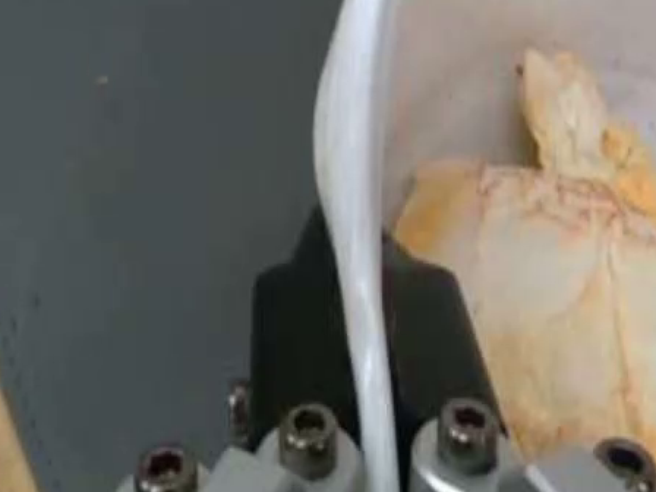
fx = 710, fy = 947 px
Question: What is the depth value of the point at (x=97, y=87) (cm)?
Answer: About 18.5 centimetres.

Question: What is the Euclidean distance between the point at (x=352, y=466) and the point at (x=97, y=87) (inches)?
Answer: Approximately 4.9 inches.

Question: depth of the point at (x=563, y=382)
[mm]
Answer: Looks like 153 millimetres.

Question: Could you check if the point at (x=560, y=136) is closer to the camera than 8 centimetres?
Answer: No

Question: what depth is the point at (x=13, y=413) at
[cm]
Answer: 15.6 centimetres or so.

